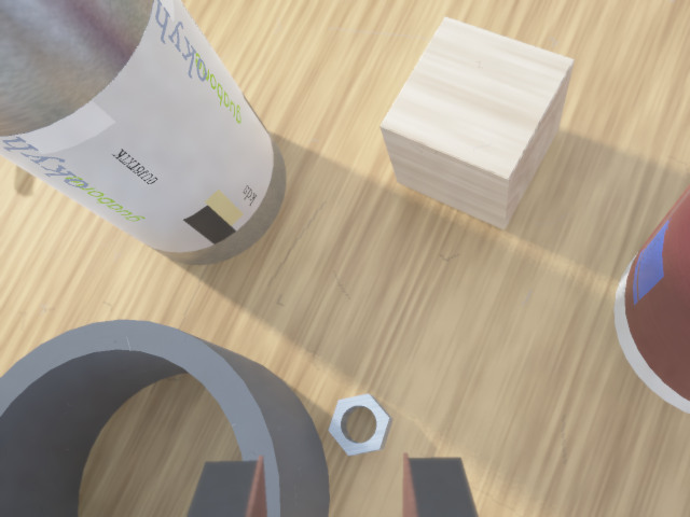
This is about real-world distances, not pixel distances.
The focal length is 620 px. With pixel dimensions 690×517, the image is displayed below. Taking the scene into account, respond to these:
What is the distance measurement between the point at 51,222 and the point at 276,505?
6.01 inches

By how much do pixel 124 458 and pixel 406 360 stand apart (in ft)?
0.320

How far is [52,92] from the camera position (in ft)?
0.391

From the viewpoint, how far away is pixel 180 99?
14.6cm

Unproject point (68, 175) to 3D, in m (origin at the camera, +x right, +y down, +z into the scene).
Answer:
(-0.066, -0.020, 0.146)

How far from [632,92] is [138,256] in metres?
0.178

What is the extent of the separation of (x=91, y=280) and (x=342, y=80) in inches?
4.62

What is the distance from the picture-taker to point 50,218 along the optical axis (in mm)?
236

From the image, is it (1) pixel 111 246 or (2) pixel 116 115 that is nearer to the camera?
(2) pixel 116 115

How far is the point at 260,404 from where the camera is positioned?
0.150 meters

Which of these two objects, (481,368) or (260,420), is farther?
(481,368)

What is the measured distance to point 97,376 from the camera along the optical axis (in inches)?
7.08

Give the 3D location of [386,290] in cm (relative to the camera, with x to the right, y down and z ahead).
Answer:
(1.3, 1.0, 19.9)

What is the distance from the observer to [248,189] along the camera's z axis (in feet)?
0.625

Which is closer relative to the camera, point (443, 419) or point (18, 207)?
point (443, 419)

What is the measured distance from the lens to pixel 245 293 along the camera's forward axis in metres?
0.209

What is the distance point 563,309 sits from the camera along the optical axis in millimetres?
185
